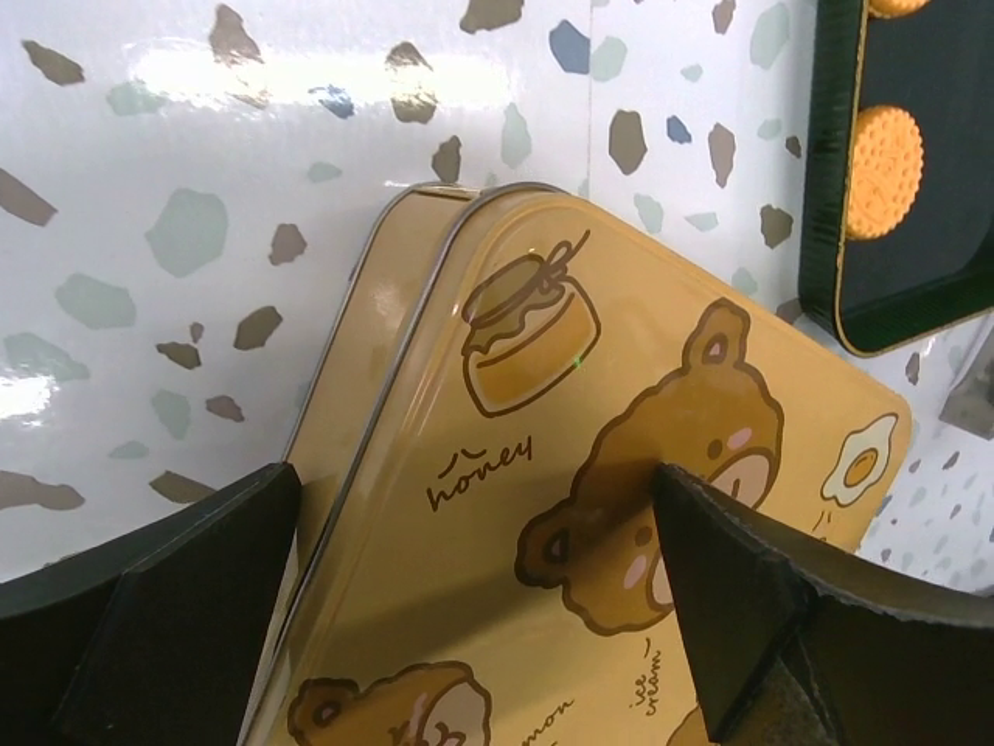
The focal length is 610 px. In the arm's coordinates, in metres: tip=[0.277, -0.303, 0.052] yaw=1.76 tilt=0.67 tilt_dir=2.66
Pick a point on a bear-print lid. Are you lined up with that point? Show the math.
Bear-print lid: pixel (485, 605)
Spot straight below the gripper: (473, 477)
Gap right in the picture: about -0.007 m
Gap up in the picture: about -0.019 m
Picture right, in the arm's axes = (cos(yaw), sin(yaw)) = (cos(1.76), sin(1.76)) = (-0.188, 0.982)
Picture up, in the arm's axes = (-sin(yaw), cos(yaw)) = (-0.982, -0.188)
Move = gap right * picture right + gap up * picture up = -0.007 * (-0.188, 0.982) + (-0.019) * (-0.982, -0.188) = (0.020, -0.003) m
New position = tip + move = (0.277, -0.303) + (0.020, -0.003) = (0.297, -0.306) m
Distance to move = sqrt(0.020^2 + (-0.003)^2) = 0.02022 m
Lined up (within 0.02 m)? 0.02022 >= 0.02, so no
